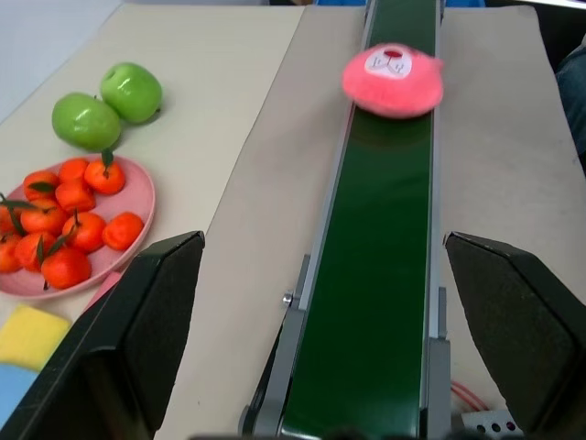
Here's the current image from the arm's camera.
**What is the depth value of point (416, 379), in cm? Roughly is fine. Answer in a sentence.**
The estimated depth of point (416, 379) from the camera is 21 cm.

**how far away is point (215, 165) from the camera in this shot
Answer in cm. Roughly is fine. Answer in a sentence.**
Relative to the camera, point (215, 165) sits at a depth of 44 cm.

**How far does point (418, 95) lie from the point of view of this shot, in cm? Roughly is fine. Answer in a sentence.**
In camera coordinates, point (418, 95) has a depth of 33 cm.

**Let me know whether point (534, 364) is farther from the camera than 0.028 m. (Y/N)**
Y

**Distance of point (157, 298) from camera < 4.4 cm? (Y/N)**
N

